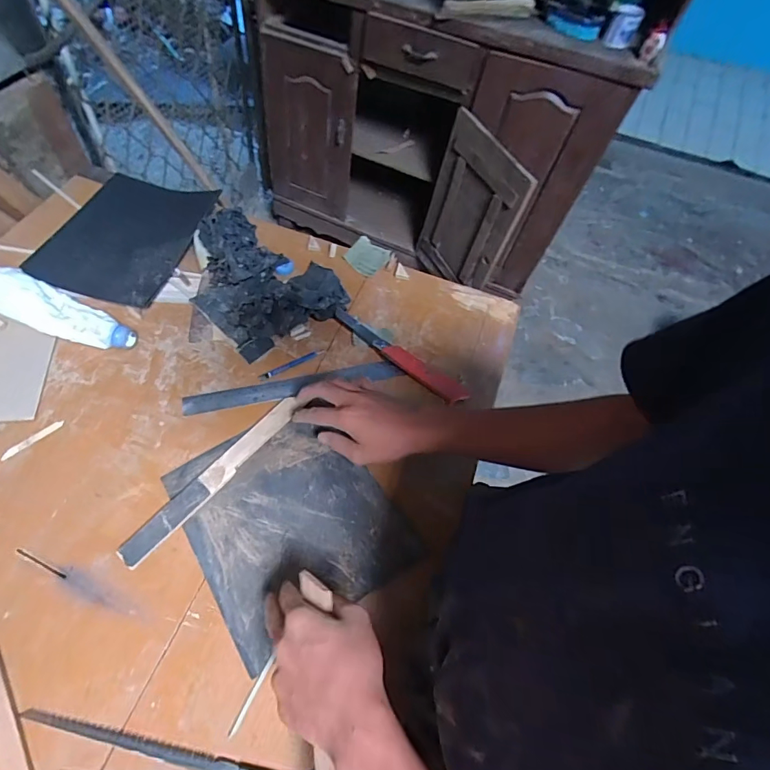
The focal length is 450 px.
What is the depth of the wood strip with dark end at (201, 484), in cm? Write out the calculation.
Edge pixels: (123, 563), (299, 397)
Physical size across the view: about 30.0 cm
Apparent size = sqrt((299 - 123)^2 + (563 - 397)^2) = 242 px
Distance = focal length * physical size / apparent size = 450 * 30.0 / 242 = 55.8 cm
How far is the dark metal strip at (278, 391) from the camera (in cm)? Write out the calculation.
Edge pixels: (181, 408), (397, 368)
Physical size across the view: about 31.0 cm
Apparent size = sqrt((397 - 181)^2 + (408 - 368)^2) = 220 px
Distance = focal length * physical size / apparent size = 450 * 31.0 / 220 = 63.4 cm
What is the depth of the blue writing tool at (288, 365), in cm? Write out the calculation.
Edge pixels: (260, 380), (323, 350)
Physical size across the view: about 10.1 cm
Apparent size = sqrt((323 - 260)^2 + (380 - 350)^2) = 70 px
Distance = focal length * physical size / apparent size = 450 * 10.1 / 70 = 64.9 cm
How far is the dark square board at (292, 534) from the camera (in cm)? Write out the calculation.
Edge pixels: (162, 477), (270, 654)
Physical size across the view: about 25.1 cm
Apparent size = sqrt((270 - 162)^2 + (654 - 477)^2) = 207 px
Distance = focal length * physical size / apparent size = 450 * 25.1 / 207 = 54.6 cm
